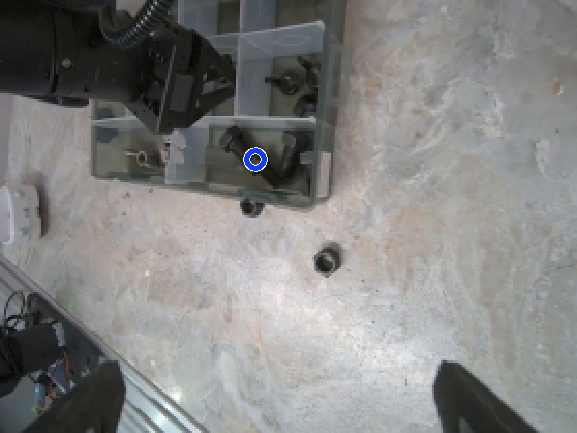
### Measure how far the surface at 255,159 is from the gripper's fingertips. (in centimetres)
22.9

